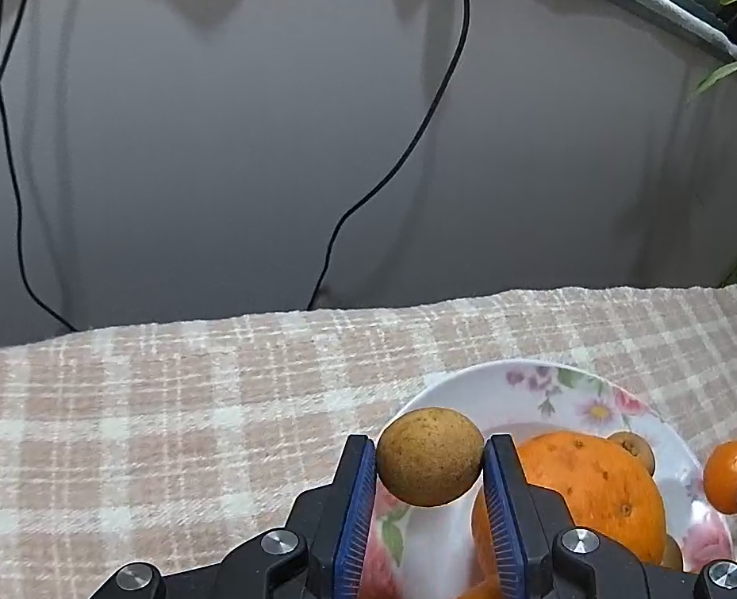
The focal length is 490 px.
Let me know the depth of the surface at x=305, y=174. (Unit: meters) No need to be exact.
0.36 m
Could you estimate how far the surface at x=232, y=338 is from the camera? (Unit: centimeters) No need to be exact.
22 cm
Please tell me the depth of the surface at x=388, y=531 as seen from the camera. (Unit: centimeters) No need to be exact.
15 cm
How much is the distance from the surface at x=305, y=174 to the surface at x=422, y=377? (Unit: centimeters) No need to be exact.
20 cm
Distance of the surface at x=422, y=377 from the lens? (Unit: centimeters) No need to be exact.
23 cm
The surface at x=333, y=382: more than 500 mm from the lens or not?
no
